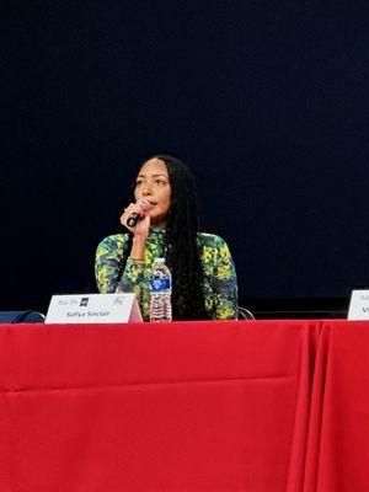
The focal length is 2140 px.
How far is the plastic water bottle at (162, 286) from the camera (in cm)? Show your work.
Endpoints: (159, 257), (161, 321)
Actual size ≈ 16.4 cm
Size in the image = √((161 − 159)² + (321 − 257)²) = 64 px
Depth = focal length × actual size ÷ size in the image = 2140 × 16.4 ÷ 64 = 548.4 cm
